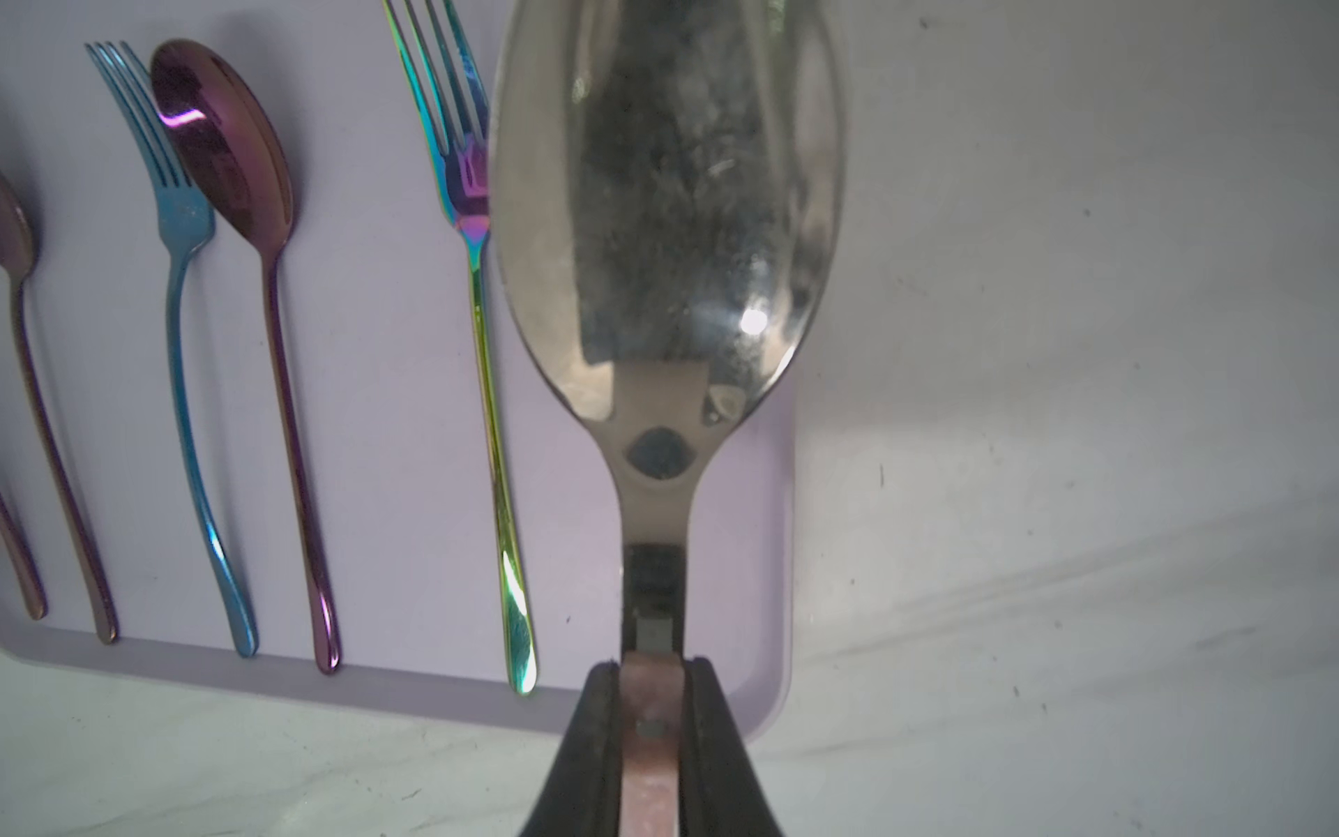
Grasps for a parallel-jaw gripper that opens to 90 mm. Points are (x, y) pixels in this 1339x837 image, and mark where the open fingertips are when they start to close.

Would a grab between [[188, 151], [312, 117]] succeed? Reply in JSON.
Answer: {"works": true}

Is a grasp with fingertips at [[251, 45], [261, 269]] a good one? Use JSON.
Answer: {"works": false, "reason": "slips"}

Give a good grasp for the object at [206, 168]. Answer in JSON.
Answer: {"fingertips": [[198, 195], [316, 119]]}

